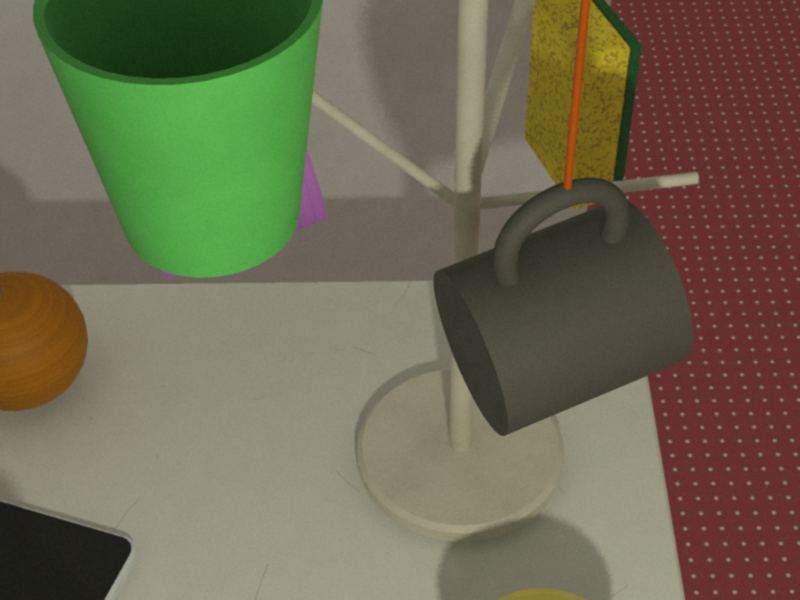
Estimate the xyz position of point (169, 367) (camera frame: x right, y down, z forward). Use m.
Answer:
(-0.140, 0.041, 0.830)

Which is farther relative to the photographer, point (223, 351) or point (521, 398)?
point (223, 351)

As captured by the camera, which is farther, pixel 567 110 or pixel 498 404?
pixel 567 110

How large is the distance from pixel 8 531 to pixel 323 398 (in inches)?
7.59

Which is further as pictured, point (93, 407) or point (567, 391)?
point (93, 407)

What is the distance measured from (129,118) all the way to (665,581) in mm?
446

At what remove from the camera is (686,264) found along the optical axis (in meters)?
1.756

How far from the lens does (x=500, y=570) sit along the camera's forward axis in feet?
2.385

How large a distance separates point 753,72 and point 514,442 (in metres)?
1.410

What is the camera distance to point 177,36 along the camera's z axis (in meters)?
0.452

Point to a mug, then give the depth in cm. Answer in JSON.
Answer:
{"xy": [563, 307], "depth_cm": 53.5}

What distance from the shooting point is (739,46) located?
2080 mm

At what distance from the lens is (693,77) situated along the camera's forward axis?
6.653 ft

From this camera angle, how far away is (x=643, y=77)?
2.030 m

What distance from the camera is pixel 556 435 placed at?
0.772m

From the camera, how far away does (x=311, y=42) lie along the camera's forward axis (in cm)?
39.8

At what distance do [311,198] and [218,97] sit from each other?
333 millimetres

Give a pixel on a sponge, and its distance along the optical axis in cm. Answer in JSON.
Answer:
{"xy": [598, 91], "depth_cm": 73.4}

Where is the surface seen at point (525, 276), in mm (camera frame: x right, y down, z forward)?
(50, -9, 540)
